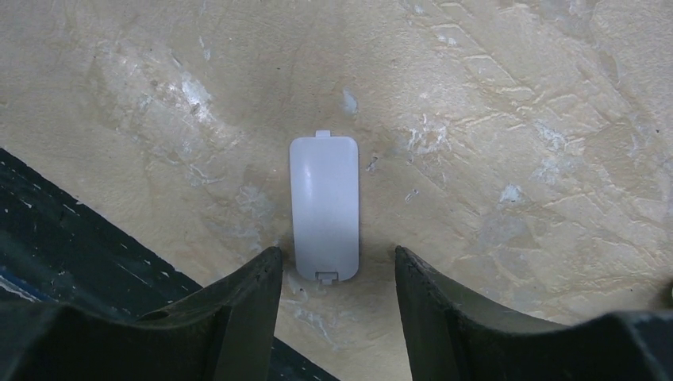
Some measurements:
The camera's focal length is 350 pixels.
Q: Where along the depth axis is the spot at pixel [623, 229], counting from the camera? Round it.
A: 14 cm
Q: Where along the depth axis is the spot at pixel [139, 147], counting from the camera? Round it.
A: 14 cm
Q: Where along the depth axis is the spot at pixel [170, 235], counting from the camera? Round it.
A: 15 cm
